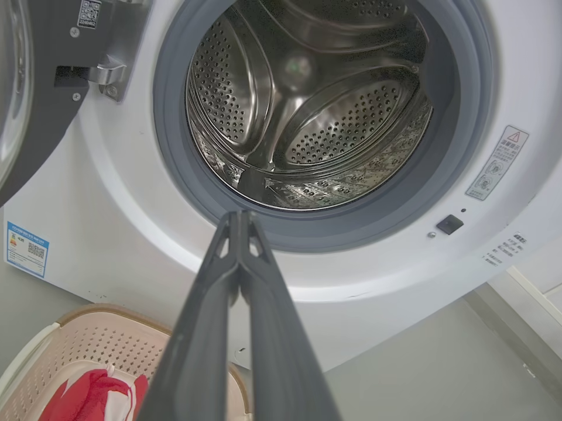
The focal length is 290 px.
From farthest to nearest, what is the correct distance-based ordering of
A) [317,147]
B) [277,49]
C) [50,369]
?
1. [317,147]
2. [277,49]
3. [50,369]

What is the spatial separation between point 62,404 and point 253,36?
27.91 inches

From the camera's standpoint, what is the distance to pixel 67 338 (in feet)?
1.200

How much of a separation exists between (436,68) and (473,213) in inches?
6.76

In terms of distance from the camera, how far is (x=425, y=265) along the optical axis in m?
0.405

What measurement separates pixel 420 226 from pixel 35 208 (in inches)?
20.37

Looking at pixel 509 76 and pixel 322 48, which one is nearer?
pixel 509 76

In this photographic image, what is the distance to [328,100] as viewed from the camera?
67.6cm

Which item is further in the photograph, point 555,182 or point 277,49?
point 277,49

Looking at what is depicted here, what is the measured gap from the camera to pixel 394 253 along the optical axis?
1.334ft

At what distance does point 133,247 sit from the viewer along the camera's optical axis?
392mm

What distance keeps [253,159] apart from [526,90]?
1.862 feet

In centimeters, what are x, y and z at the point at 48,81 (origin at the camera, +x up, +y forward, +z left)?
(10.4, 20.3, 18.5)

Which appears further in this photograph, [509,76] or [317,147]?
[317,147]

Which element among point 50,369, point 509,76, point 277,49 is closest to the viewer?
point 509,76

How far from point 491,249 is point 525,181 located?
0.087 m

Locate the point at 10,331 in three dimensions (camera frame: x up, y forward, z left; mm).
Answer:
(-194, 399, 426)

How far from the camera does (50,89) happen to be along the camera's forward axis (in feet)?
0.685

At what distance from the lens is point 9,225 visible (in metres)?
0.386

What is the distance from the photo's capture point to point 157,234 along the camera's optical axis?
391 millimetres

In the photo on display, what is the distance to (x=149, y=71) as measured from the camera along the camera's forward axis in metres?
0.278

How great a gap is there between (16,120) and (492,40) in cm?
35.6

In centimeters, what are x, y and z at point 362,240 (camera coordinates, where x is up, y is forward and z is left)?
(-3.9, 39.2, -10.4)
